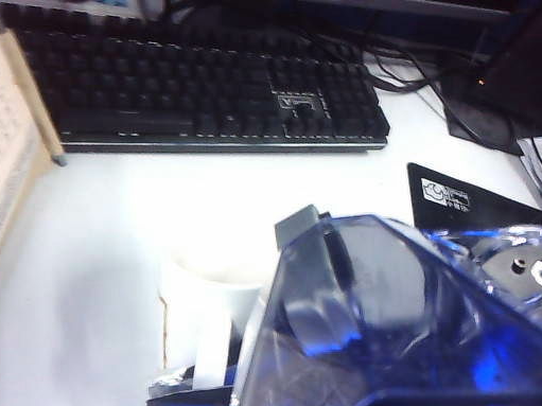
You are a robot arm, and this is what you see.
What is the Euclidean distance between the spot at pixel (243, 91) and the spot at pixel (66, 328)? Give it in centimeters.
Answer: Looks like 27.9 cm.
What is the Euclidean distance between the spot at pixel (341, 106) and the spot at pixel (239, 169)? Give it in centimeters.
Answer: Looks like 14.4 cm.
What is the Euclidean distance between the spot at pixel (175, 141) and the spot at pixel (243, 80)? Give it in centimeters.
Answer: Looks like 10.7 cm.
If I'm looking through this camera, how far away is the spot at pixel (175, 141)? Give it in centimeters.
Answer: 45.2 cm.
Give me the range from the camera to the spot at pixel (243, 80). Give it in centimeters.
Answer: Close to 50.6 cm.
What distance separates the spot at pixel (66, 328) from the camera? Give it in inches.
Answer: Looks like 13.6 in.
